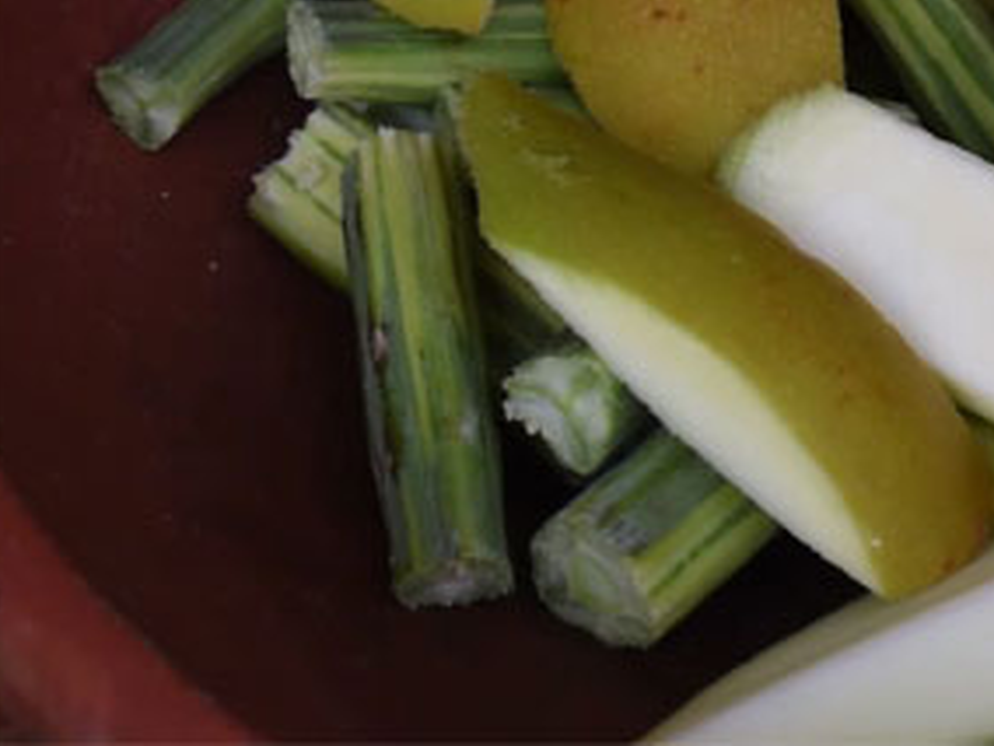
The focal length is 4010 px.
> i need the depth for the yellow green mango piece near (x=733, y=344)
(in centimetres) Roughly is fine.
about 51 centimeters
